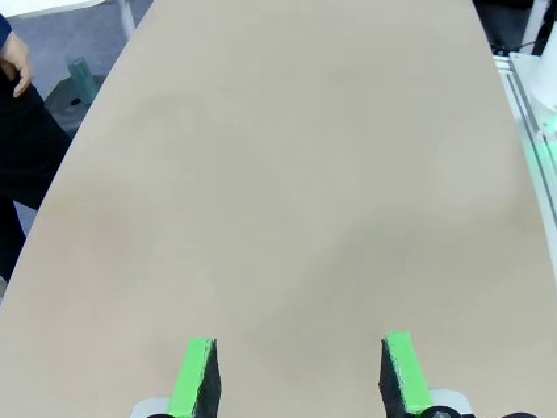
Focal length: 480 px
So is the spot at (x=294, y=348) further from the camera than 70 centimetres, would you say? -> No.
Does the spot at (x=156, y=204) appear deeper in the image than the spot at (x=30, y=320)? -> Yes.
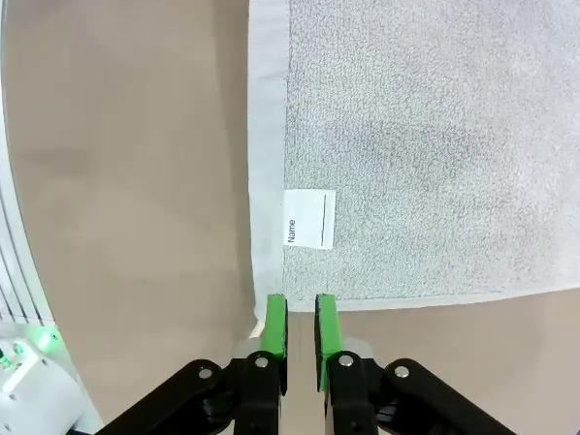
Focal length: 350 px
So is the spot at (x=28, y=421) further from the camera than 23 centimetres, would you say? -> Yes.
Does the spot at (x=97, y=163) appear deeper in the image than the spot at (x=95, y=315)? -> No.
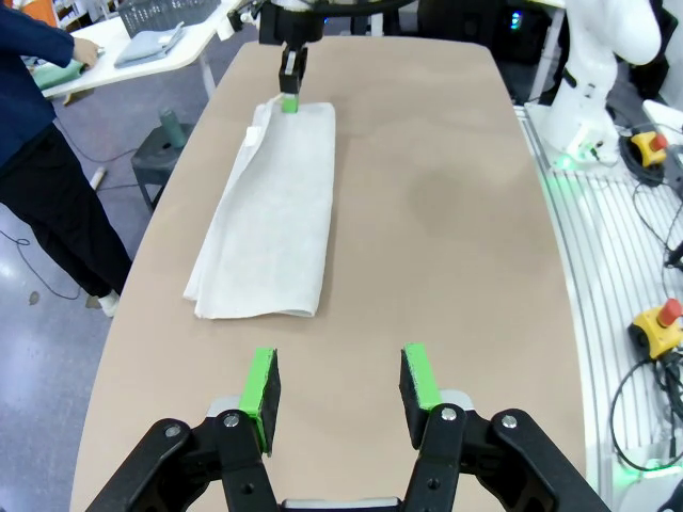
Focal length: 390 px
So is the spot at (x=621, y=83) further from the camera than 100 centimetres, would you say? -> Yes.
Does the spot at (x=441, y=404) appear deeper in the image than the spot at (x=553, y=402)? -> No.
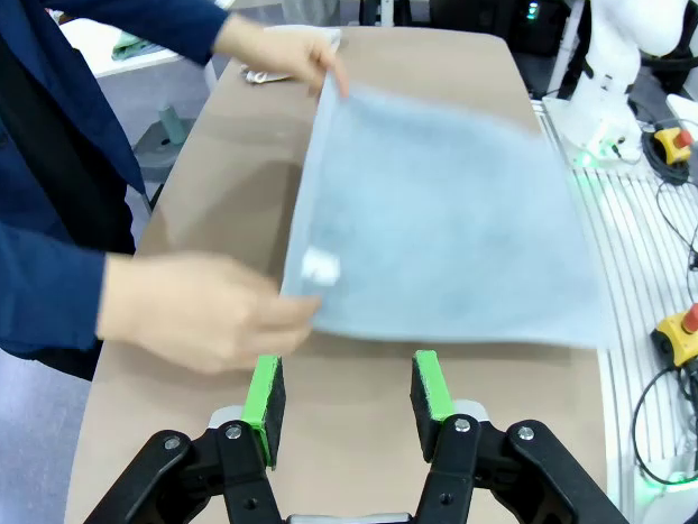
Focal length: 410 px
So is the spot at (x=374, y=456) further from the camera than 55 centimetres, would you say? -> No.
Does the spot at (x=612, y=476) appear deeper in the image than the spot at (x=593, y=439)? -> Yes.
